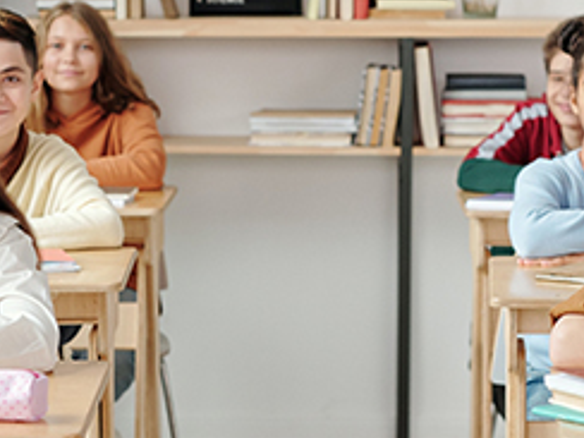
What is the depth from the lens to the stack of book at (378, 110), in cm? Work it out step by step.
Edges: (385, 65), (373, 146)
True size across the line of sight ~ 24.2 cm
Size in pixels = sqrt((385 - 373)**2 + (146 - 65)**2) = 82 px
Focal length ~ 1360 px
Distance = focal length * true size / size in pixels = 1360 * 24.2 / 82 = 401.4 cm
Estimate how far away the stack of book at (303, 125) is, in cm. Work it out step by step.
Edges: (250, 127), (357, 127)
True size across the line of sight ~ 31.8 cm
Size in pixels = 357 - 250 = 107 px
Distance = focal length * true size / size in pixels = 1360 * 31.8 / 107 = 404.2 cm
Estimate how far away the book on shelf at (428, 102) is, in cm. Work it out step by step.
Edges: (422, 43), (430, 148)
True size across the line of sight ~ 31.0 cm
Size in pixels = sqrt((430 - 422)**2 + (148 - 43)**2) = 105 px
Distance = focal length * true size / size in pixels = 1360 * 31.0 / 105 = 401.5 cm
